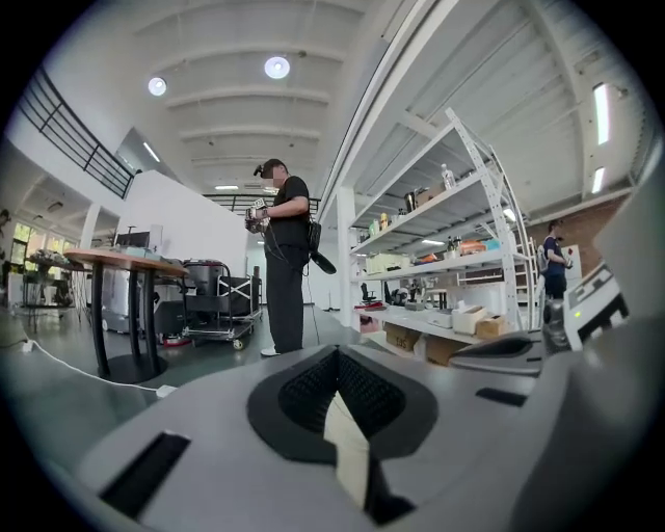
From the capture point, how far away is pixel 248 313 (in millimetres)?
1982

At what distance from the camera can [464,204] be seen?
858 mm

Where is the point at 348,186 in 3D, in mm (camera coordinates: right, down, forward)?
(237, -1346, 2420)

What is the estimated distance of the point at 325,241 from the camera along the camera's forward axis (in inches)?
210.44

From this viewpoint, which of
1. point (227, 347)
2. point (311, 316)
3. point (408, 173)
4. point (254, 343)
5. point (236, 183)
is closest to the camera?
point (408, 173)

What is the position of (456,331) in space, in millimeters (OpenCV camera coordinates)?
(669, 352, 697)

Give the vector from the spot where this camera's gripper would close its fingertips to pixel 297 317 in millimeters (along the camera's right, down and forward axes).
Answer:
(-274, 310, 992)

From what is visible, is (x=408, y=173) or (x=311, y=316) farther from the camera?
(x=311, y=316)

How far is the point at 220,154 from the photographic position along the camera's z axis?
13.897 feet

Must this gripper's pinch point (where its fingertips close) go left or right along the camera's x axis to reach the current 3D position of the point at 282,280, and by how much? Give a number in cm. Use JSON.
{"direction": "left", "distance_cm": 36.9}

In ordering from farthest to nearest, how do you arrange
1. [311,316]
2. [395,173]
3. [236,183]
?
[236,183], [311,316], [395,173]

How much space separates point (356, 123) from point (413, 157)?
3.378ft

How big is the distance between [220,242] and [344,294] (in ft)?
8.495

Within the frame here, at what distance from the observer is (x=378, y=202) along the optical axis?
1603mm

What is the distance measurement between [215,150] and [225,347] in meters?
6.474

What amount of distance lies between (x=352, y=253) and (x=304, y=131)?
469.3 cm

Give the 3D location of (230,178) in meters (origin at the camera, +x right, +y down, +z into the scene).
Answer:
(-4.462, -3.853, 5.485)

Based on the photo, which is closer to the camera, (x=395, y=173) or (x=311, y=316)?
(x=395, y=173)

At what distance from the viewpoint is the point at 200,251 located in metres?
2.543

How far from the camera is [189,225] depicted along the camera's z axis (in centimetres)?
251.3

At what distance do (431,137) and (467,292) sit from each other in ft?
6.057

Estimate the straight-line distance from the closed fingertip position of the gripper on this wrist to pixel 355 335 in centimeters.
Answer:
189.8

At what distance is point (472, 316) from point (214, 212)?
4051mm

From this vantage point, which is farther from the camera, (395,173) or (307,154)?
(307,154)

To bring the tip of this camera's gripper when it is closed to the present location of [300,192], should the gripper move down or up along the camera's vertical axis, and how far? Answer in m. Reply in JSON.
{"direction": "up", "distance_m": 0.621}

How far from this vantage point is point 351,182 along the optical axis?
2.314 meters

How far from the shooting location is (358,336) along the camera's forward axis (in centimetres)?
177.5
